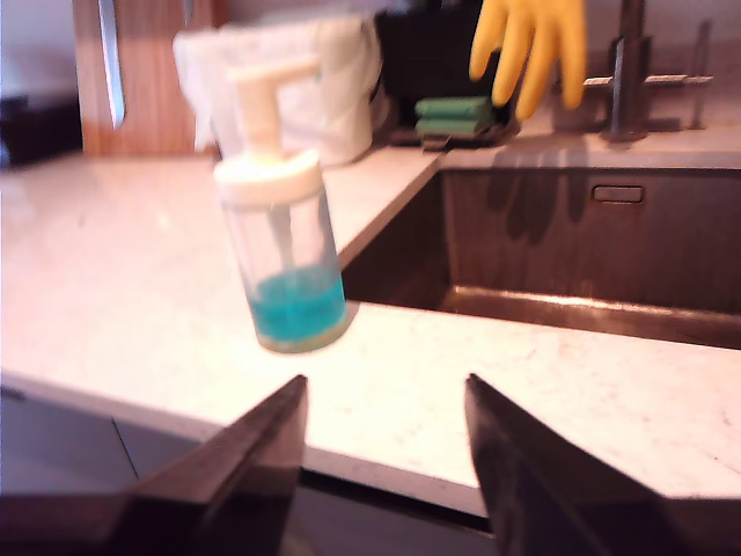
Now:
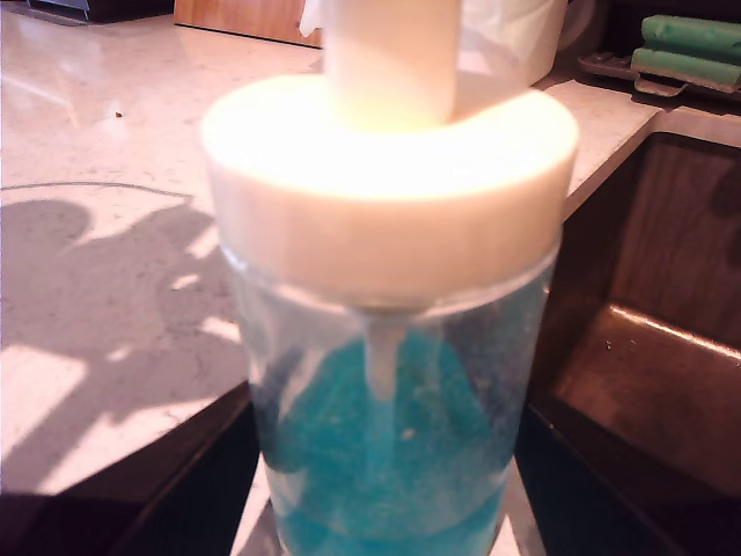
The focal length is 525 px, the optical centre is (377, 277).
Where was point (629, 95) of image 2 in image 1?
[421, 149]
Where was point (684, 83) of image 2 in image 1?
[448, 136]
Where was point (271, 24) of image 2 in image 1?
[168, 146]
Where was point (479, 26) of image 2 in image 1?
[316, 125]
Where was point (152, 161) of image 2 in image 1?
[124, 243]
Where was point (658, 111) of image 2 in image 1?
[438, 156]
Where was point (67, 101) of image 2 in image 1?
[36, 224]
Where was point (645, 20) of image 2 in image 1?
[417, 103]
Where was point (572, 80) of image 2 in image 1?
[386, 148]
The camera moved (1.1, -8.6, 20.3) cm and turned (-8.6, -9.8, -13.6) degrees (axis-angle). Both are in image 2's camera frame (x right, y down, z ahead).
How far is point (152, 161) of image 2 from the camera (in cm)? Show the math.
Same point in image 1: (124, 243)
Lens distortion: small
Corrected for the turn = (124, 243) rotated by (8.6, 9.8, 13.6) degrees = (244, 121)
Shift in x = 244 - 152 = 92 px
Pixels from centre = 244 - 377 = -133 px
Depth = (focal length · move right - pixels from centre · move ahead) / shift = (525 · 1.1 - (-133) · 20.3) / 92 = (577.5 - (-2699.9)) / 92 = 3277.4 / 92 = 35.6 cm
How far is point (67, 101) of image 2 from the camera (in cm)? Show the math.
Same point in image 1: (36, 224)
Lens distortion: small
Corrected for the turn = (36, 224) rotated by (8.6, 9.8, 13.6) degrees = (171, 86)
Shift in x = 171 - 67 = 104 px
Pixels from centre = 171 - 377 = -206 px
Depth = (focal length · move right - pixels from centre · move ahead) / shift = (525 · 1.1 - (-206) · 20.3) / 104 = (577.5 - (-4181.8)) / 104 = 4759.3 / 104 = 45.8 cm
